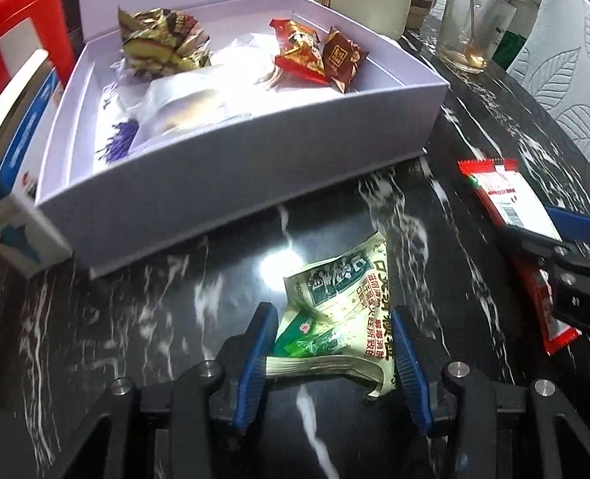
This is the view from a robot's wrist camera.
> what is distance of the point at (251, 206) to the camera
Options: 15.4 cm | 5.0 cm | 26.8 cm | 8.8 cm
15.4 cm
> What depth does the camera see the point at (319, 429) at?
Options: 10.5 cm | 45.4 cm | 21.8 cm
10.5 cm
> From the camera's point of view, is the point at (216, 75) or the point at (462, 34) farther away?
Options: the point at (462, 34) | the point at (216, 75)
the point at (462, 34)
